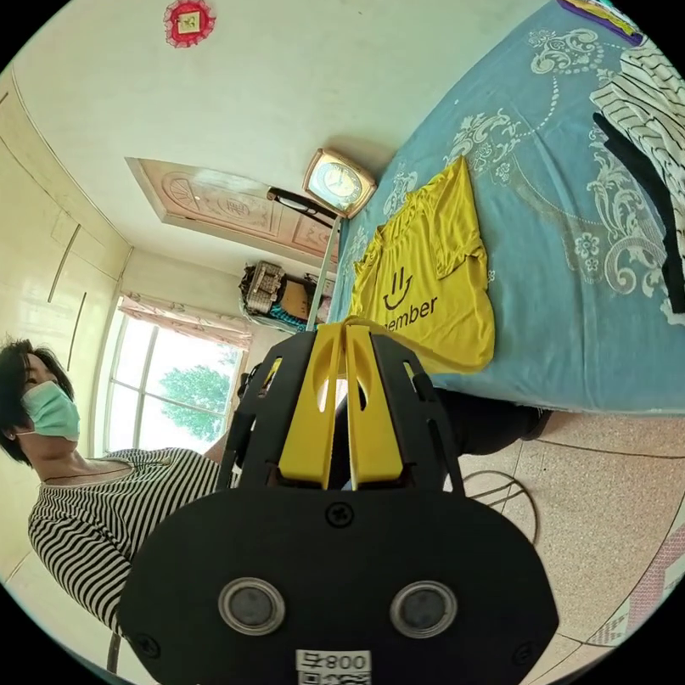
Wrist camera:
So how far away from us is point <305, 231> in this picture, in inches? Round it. About 72 in.
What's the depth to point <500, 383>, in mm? About 293 mm.
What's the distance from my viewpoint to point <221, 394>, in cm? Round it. About 307 cm.
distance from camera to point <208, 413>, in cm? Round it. About 302 cm.
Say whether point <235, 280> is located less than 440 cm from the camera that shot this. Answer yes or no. Yes.
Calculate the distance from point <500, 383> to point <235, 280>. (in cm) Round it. About 331 cm.
